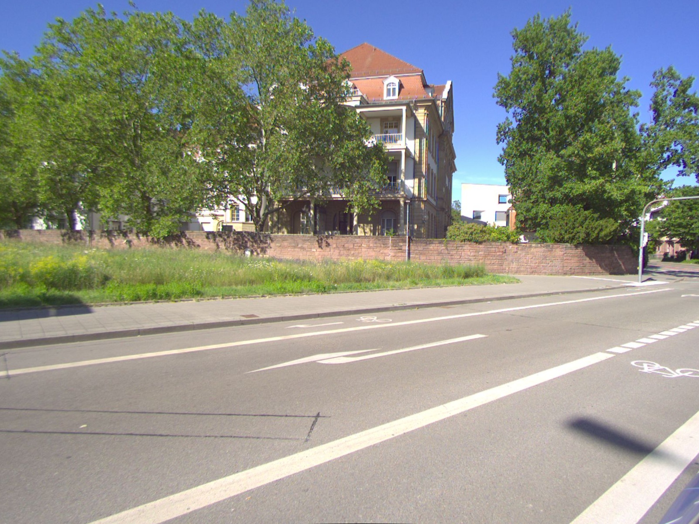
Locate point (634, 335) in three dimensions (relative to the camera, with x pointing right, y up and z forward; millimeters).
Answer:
(5613, -1390, 8364)

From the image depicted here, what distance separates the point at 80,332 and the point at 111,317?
53.1 inches

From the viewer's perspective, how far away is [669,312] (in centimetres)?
1189

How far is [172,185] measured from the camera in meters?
28.3

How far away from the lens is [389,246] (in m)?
30.1

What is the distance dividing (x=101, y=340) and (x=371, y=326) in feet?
16.4

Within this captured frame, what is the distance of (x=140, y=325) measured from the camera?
8312mm

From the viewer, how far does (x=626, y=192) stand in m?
30.5

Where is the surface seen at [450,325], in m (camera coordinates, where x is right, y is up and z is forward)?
(2.23, -1.34, 9.53)

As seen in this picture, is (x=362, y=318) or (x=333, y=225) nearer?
(x=362, y=318)

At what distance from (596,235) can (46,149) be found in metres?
41.3

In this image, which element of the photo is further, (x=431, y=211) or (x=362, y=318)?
(x=431, y=211)

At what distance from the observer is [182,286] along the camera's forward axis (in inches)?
465

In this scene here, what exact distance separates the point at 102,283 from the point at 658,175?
121ft

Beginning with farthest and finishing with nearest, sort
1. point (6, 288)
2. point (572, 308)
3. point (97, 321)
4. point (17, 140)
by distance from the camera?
point (17, 140), point (572, 308), point (6, 288), point (97, 321)

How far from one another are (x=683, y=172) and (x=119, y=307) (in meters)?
36.8

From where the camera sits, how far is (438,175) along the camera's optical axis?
52431 millimetres

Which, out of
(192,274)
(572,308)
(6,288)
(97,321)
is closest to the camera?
(97,321)

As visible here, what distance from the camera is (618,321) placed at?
10.2 meters

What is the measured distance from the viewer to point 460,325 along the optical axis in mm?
9533

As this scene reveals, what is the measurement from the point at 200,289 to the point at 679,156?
33.3 meters

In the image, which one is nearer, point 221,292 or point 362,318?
point 362,318

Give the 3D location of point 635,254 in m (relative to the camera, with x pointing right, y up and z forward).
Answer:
(24.32, 0.60, 36.03)
